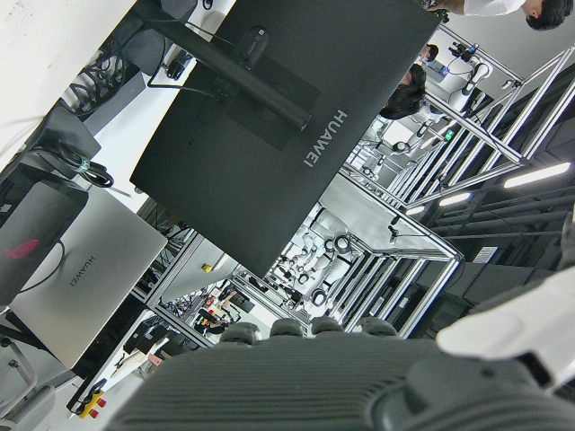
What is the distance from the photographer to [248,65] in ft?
2.380

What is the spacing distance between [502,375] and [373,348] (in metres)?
0.032

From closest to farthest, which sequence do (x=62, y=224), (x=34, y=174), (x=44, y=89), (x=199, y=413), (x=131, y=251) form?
(x=199, y=413) → (x=44, y=89) → (x=34, y=174) → (x=62, y=224) → (x=131, y=251)

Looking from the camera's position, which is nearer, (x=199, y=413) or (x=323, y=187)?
(x=199, y=413)

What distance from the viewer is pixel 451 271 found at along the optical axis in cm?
217.7

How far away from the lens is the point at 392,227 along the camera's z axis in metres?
2.208

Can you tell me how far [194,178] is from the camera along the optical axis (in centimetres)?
75.0

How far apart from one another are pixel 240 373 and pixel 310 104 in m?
0.649

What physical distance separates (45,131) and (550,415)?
2.260 feet

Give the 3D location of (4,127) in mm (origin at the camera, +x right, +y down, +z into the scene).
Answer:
(-332, -107, 486)

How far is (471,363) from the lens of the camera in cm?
9.7

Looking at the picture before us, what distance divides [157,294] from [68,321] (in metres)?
1.354

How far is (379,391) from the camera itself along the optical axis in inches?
3.76

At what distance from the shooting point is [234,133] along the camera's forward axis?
2.398 feet

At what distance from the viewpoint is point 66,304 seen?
83.7cm

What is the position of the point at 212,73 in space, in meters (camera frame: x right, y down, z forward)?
(-0.135, -0.258, 0.739)

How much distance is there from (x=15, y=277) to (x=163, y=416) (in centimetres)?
81.4

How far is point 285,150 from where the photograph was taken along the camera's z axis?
2.350 feet

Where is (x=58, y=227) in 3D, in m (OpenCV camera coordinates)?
(-0.428, 0.017, 0.774)

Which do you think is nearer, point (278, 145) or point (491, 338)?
point (491, 338)

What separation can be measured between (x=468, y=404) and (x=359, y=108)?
0.656 meters

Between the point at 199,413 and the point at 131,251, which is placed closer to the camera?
the point at 199,413

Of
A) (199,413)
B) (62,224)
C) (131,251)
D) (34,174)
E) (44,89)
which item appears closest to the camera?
(199,413)
